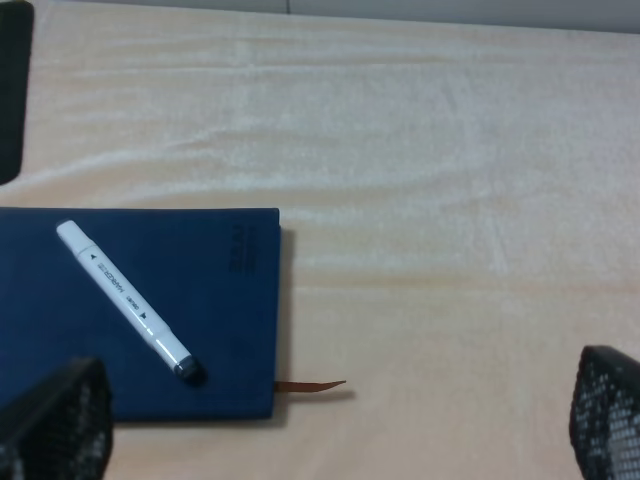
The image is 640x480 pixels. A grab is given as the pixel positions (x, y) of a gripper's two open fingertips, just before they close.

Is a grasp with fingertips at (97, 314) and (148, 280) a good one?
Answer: Yes

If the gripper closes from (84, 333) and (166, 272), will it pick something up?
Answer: Yes

